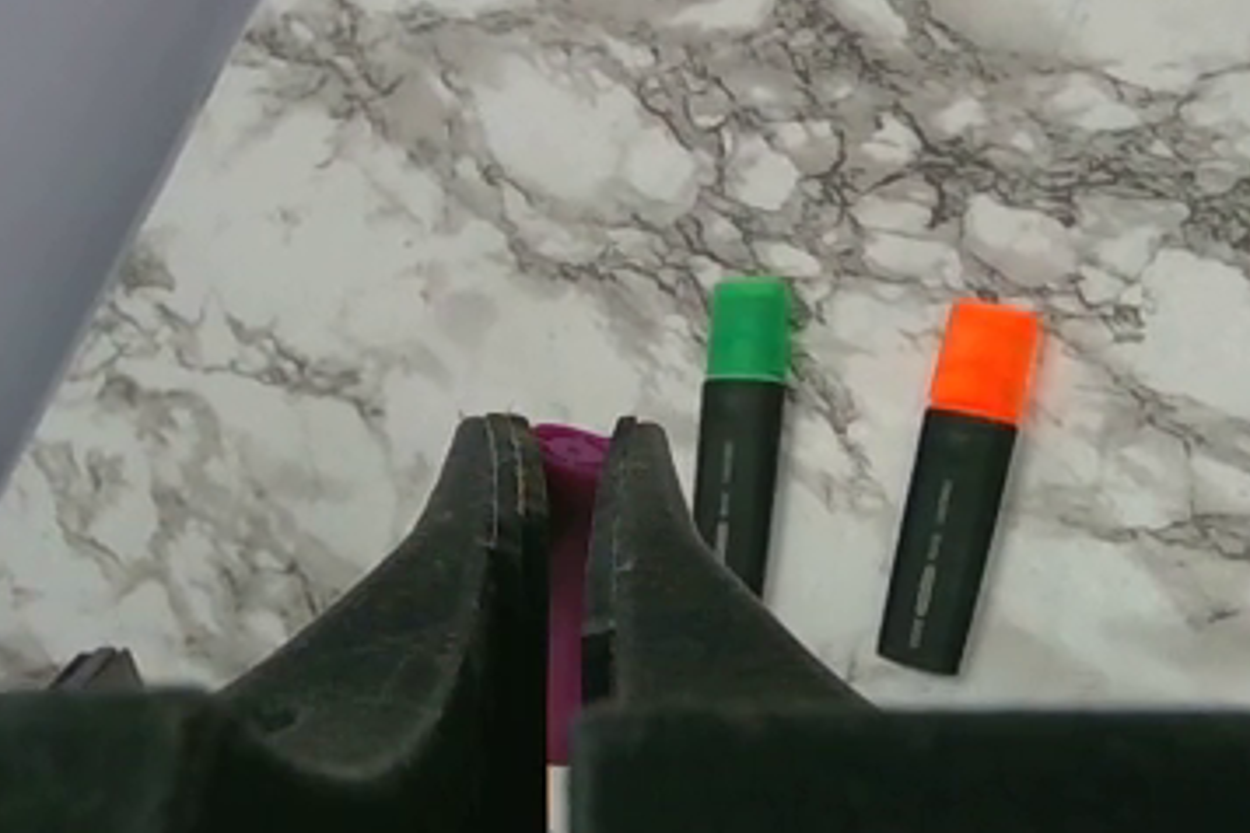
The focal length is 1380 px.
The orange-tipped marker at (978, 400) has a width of 2.5 cm.
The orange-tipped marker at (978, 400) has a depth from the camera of 39.5 cm.
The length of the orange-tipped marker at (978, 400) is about 10.6 cm.
